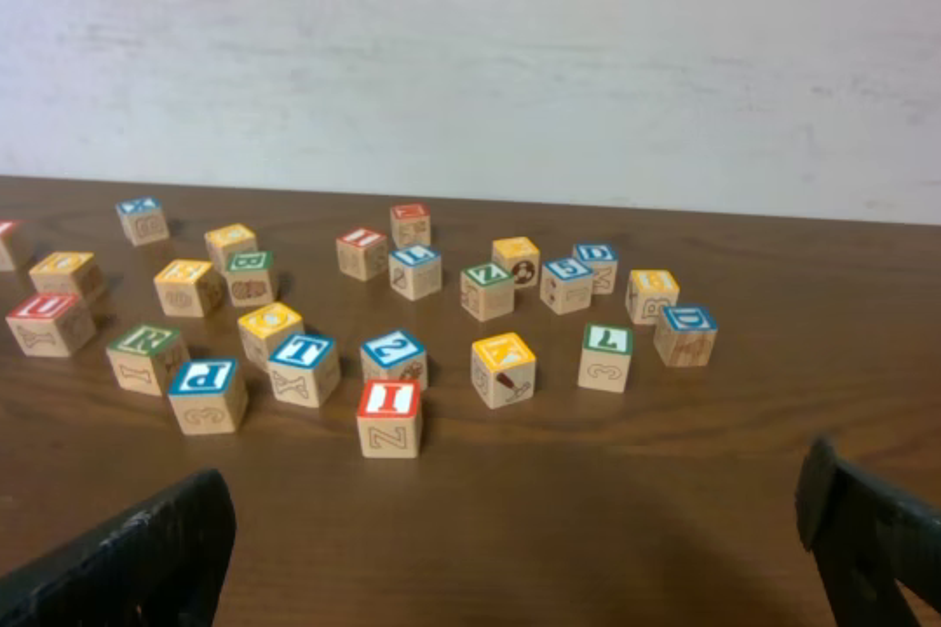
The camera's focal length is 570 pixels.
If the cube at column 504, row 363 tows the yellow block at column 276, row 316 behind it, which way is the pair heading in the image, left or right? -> right
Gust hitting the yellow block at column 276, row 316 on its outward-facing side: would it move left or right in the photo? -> right
